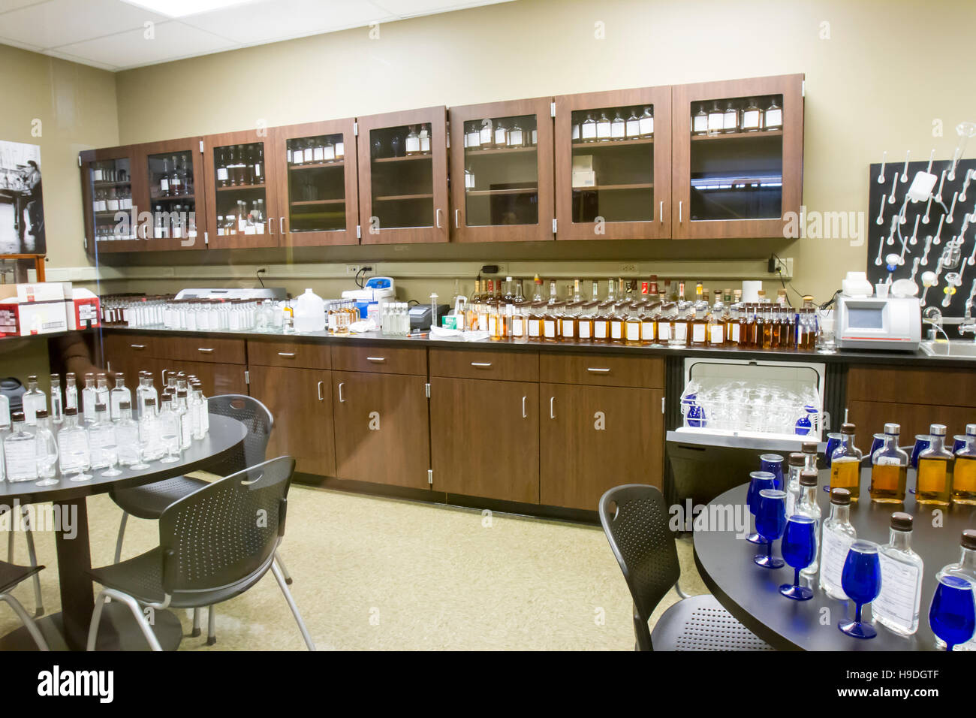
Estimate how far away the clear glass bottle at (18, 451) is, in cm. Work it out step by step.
Edges: (17, 411), (22, 481)
True size ≈ 19.9 cm
Size in the image = √((22 − 17)² + (481 − 411)²) = 70 px
Focal length ≈ 660 px
Depth = focal length × true size / size in the image = 660 × 19.9 / 70 = 187.6 cm
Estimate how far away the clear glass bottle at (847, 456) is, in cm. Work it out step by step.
Edges: (844, 422), (856, 500)
True size ≈ 19.5 cm
Size in the image = √((856 − 844)² + (500 − 422)²) = 79 px
Depth = focal length × true size / size in the image = 660 × 19.5 / 79 = 162.9 cm
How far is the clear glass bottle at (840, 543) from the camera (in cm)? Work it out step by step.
Edges: (843, 488), (835, 599)
True size ≈ 20.8 cm
Size in the image = √((843 − 835)² + (599 − 488)²) = 111 px
Depth = focal length × true size / size in the image = 660 × 20.8 / 111 = 123.7 cm
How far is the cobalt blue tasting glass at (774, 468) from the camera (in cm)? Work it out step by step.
Edges: (774, 453), (775, 489)
True size ≈ 8.1 cm
Size in the image = √((775 − 774)² + (489 − 453)²) = 36 px
Depth = focal length × true size / size in the image = 660 × 8.1 / 36 = 148.5 cm
